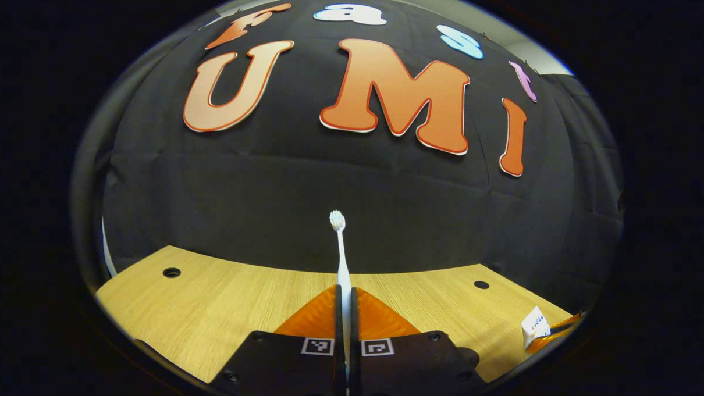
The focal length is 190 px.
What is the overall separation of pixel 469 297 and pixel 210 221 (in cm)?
71.7

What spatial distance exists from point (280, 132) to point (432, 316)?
557 mm

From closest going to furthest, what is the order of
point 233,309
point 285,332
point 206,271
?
1. point 285,332
2. point 233,309
3. point 206,271

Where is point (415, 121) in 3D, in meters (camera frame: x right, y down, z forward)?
(0.153, -0.210, 0.398)

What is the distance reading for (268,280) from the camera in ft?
1.22

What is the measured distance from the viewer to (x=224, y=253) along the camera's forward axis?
401mm

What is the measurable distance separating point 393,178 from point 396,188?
0.03 metres

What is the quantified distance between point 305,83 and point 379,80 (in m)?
0.17

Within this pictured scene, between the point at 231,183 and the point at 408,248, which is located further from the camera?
the point at 408,248

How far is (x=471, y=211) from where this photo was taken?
479mm

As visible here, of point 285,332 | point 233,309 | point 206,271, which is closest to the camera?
point 285,332

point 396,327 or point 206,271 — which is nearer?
point 396,327

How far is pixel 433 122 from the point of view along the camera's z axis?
0.41 m

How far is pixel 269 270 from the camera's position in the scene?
0.42 m

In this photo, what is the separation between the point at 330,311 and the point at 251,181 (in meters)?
0.37

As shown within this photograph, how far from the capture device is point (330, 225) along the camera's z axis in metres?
0.43

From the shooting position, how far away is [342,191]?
41.1cm

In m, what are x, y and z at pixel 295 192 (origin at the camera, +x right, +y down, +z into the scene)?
(-0.124, -0.014, 0.395)

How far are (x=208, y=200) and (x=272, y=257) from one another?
0.24 metres

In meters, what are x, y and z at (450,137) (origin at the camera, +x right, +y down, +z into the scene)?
(0.260, -0.184, 0.422)

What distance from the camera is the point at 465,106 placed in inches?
16.22

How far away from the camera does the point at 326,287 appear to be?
15.22 inches

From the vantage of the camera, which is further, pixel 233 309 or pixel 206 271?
pixel 206 271
